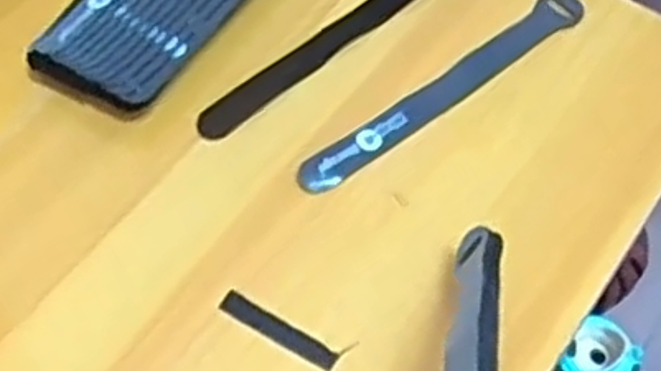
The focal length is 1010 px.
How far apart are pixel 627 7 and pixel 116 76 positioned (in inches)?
11.40

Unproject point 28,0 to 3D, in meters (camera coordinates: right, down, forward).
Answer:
(-0.174, -0.107, 0.603)

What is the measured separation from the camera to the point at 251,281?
48.0 centimetres

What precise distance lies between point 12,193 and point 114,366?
0.373 ft

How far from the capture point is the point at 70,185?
51.9 cm

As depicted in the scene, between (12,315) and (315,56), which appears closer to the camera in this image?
(12,315)

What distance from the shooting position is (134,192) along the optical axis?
51.5 centimetres

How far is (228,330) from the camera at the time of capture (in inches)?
18.47

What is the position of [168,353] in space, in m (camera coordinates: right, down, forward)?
(-0.072, 0.076, 0.464)

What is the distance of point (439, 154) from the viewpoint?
52.5 centimetres

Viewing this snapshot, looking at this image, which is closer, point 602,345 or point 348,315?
point 348,315

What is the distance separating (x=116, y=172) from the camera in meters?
0.52

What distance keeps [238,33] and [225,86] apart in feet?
0.11

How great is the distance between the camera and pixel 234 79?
1.791 feet

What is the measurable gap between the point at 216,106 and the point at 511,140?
0.517ft

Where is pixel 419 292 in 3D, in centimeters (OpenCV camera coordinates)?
(4.3, 5.1, 47.8)

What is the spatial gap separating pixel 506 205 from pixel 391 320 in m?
0.09

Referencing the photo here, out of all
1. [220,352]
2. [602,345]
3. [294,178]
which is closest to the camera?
[220,352]

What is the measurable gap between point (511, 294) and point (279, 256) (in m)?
0.11

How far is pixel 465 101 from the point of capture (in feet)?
1.78

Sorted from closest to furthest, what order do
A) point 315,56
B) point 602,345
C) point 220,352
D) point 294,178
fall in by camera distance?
point 220,352 < point 294,178 < point 315,56 < point 602,345

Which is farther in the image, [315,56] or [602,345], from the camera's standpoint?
[602,345]

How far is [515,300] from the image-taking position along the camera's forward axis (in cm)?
47.6
